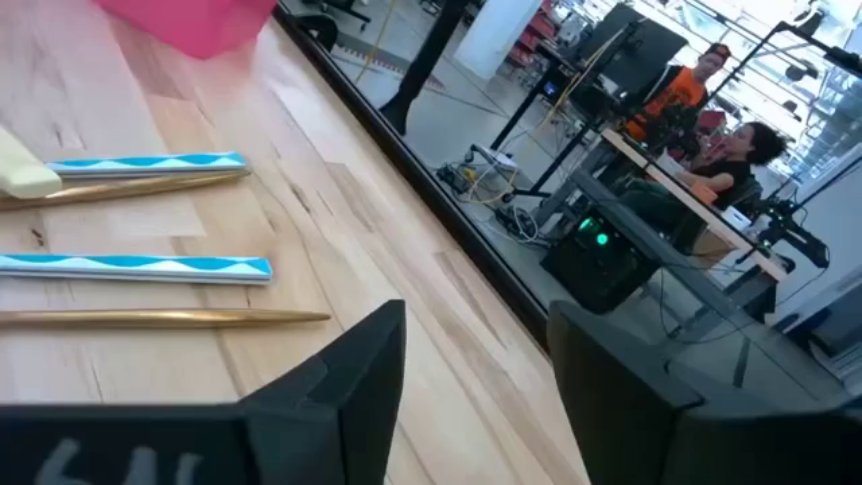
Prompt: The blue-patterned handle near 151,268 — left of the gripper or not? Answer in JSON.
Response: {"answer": true}

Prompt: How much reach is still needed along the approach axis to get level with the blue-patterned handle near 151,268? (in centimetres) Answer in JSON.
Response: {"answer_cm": 9.5}

